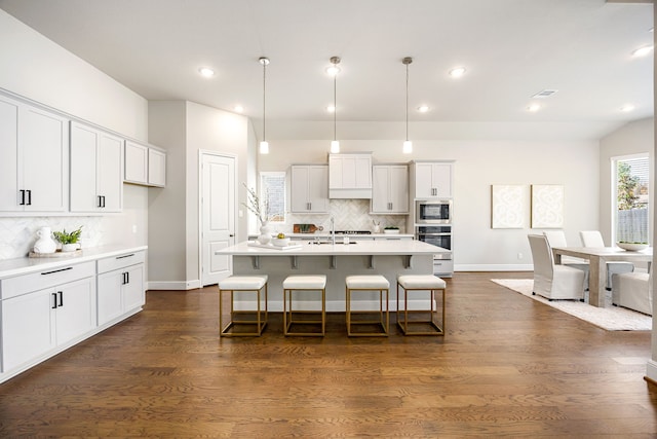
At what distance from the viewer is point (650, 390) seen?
2.20 metres

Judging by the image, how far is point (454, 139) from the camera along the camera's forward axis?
670cm

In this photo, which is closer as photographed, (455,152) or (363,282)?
(363,282)

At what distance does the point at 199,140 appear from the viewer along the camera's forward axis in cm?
516

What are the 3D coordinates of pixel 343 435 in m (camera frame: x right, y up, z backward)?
(0.09, -1.25, -1.76)

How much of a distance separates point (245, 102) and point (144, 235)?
9.09ft

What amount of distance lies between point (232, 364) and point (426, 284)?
202 centimetres

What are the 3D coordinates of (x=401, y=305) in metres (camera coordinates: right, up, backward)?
(0.95, -1.11, -3.90)

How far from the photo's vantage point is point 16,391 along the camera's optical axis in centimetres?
219

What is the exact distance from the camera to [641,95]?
483 centimetres

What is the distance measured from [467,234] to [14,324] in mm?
7086

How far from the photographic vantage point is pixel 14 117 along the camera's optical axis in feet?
8.54

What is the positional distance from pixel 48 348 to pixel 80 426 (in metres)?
1.22

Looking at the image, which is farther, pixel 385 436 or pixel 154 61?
pixel 154 61

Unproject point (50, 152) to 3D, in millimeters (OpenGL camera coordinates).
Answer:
(-2712, 652, -2949)

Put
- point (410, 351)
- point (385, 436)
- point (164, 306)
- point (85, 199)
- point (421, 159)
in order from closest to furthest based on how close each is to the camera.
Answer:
point (385, 436) → point (410, 351) → point (85, 199) → point (164, 306) → point (421, 159)

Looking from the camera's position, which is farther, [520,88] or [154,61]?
[520,88]

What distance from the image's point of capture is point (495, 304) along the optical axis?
422 centimetres

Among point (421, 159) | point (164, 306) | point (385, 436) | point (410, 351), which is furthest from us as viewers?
point (421, 159)

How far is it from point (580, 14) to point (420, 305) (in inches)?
136

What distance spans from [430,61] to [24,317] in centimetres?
479

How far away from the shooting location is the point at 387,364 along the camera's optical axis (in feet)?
8.42

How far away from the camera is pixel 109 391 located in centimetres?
219
